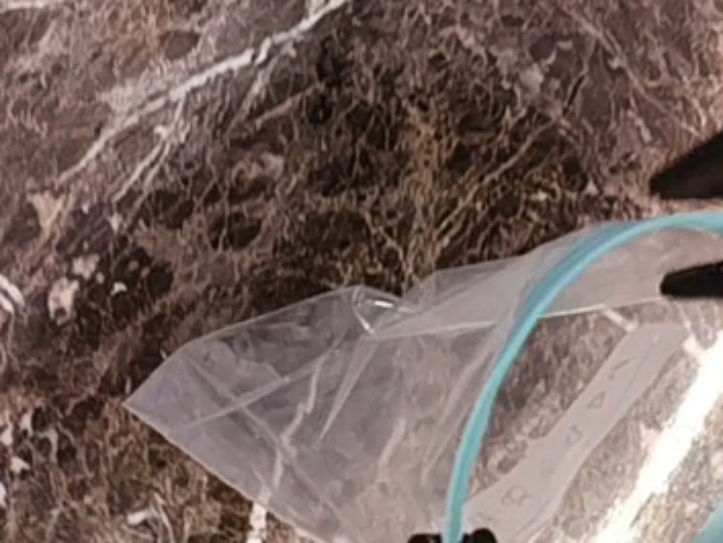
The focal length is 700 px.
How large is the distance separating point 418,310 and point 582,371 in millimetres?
62

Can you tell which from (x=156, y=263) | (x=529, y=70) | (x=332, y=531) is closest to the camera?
(x=332, y=531)

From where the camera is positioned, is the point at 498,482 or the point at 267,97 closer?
the point at 498,482

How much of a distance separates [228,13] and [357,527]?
20.5 centimetres

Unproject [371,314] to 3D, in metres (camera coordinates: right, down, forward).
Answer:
(0.004, 0.015, 0.248)

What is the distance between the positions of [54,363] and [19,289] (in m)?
0.031

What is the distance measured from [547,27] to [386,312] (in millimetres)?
140

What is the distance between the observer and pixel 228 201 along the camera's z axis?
0.255 metres

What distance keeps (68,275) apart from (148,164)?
0.169 feet

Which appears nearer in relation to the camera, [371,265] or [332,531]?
[332,531]

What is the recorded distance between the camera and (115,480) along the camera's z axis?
231 mm

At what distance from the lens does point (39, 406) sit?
0.773 feet

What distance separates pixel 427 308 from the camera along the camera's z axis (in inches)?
9.72

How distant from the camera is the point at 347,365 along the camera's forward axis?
0.240 meters

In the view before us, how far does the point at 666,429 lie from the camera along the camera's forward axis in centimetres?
23.4

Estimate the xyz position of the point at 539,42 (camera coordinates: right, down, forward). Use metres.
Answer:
(0.074, -0.095, 0.276)

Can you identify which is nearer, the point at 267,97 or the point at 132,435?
the point at 132,435

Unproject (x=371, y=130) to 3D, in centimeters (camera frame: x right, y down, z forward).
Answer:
(0.4, -5.4, 26.4)

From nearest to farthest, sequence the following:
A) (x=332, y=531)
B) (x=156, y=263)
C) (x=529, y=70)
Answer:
(x=332, y=531), (x=156, y=263), (x=529, y=70)

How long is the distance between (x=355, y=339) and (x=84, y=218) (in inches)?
4.37

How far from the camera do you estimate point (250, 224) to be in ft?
0.833

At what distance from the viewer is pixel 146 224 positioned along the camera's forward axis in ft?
0.828

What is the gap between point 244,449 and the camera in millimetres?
234
